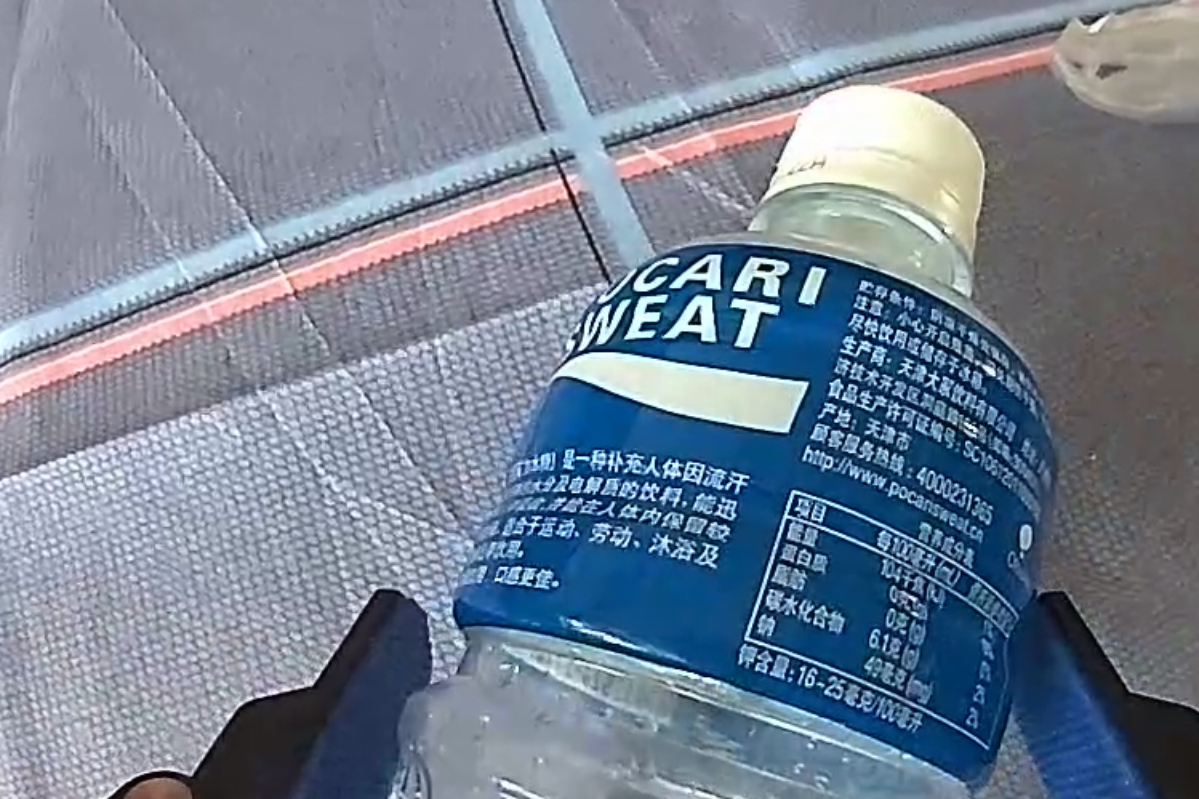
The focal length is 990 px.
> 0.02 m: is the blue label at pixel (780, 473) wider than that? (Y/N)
Y
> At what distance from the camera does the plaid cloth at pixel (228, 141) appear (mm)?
178 mm
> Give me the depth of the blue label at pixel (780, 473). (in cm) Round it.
8 cm
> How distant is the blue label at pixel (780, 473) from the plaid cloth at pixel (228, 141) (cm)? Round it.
15 cm
